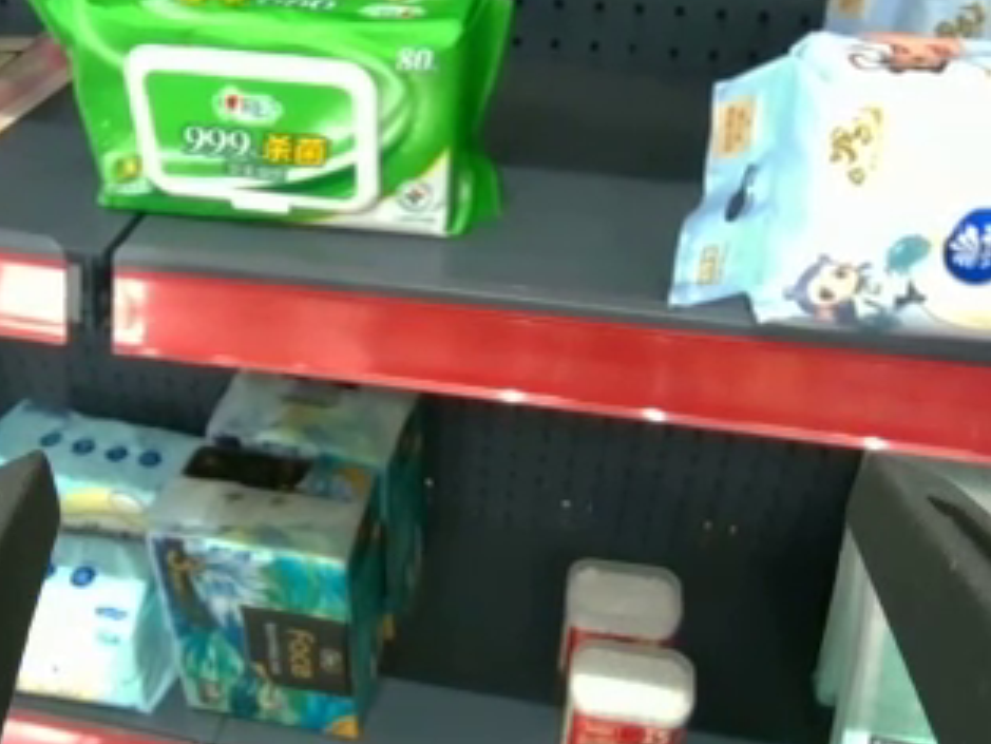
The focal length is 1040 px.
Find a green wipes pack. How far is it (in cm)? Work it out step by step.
Location: (280, 90)
Edge pixels: (78, 83), (482, 108)
Apparent span = √((482 − 78)² + (108 − 83)²) = 405 px
Real span ≈ 18.3 cm
Distance from the camera = focal length × real span ÷ apparent span = 1040 × 18.3 ÷ 405 = 47.0 cm
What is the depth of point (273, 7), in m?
0.440
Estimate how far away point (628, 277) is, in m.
0.461
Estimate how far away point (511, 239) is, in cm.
48.7
